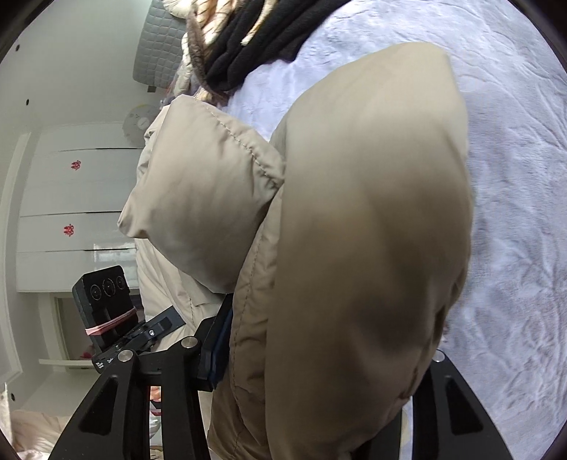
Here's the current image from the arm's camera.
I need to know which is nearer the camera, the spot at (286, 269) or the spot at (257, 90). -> the spot at (286, 269)
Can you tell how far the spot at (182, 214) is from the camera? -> 8.5 centimeters
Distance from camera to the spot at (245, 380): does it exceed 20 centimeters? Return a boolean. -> false
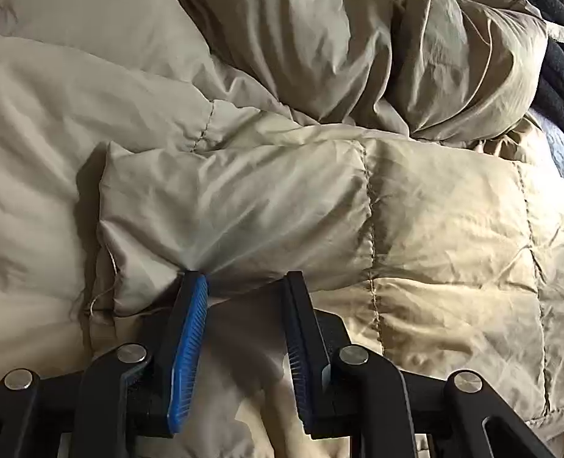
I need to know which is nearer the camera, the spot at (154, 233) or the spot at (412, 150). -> the spot at (154, 233)
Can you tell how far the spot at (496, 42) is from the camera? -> 15.4 centimeters
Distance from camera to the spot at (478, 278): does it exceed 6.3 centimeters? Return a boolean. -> true
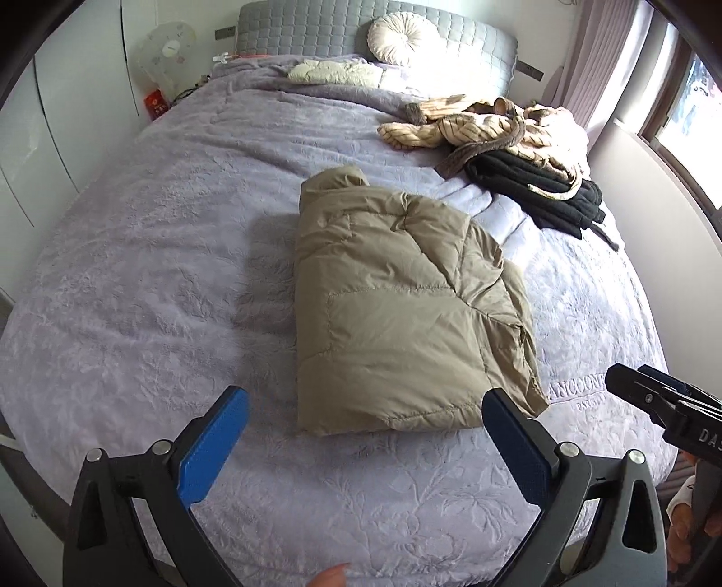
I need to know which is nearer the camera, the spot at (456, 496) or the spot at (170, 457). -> the spot at (170, 457)
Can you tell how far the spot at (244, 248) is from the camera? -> 41.0 centimeters
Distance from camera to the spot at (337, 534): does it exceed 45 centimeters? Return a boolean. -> false
